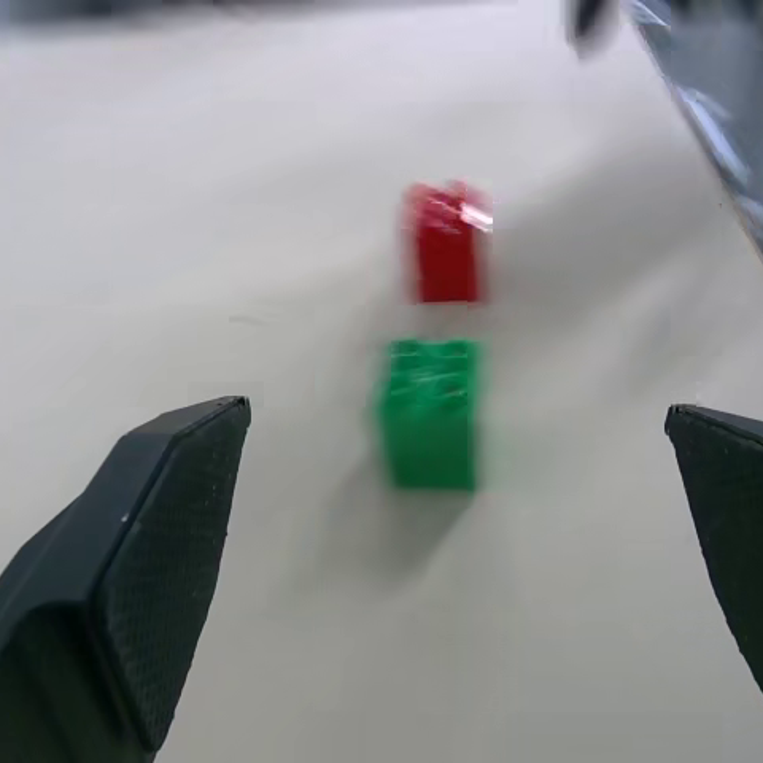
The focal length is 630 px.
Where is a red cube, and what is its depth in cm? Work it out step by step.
Location: (445, 242)
Edges: (448, 183), (448, 302)
Span in the image = 302 − 183 = 119 px
True span ≈ 5.1 cm
Depth = focal length × true span / span in the image = 630 × 5.1 / 119 = 27.0 cm
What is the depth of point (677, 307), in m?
0.26
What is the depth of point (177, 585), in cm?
7.2
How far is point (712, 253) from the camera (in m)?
0.29
